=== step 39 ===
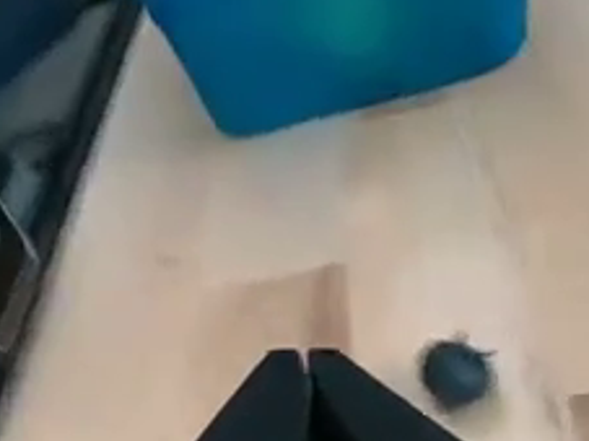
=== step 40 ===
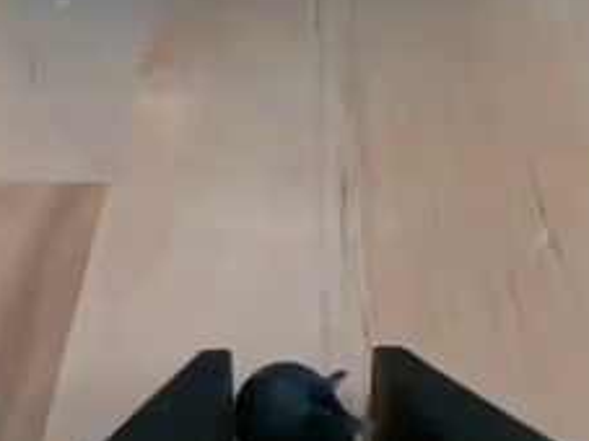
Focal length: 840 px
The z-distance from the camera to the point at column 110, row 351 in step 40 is 119 millimetres.
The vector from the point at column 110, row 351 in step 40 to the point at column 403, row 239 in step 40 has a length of 50 millimetres.
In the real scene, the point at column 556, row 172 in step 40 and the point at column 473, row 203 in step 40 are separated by 18 millimetres, point to point.
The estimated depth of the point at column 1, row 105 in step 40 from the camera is 161 millimetres.
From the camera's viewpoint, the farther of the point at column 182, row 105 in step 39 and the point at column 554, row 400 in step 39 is the point at column 182, row 105 in step 39.
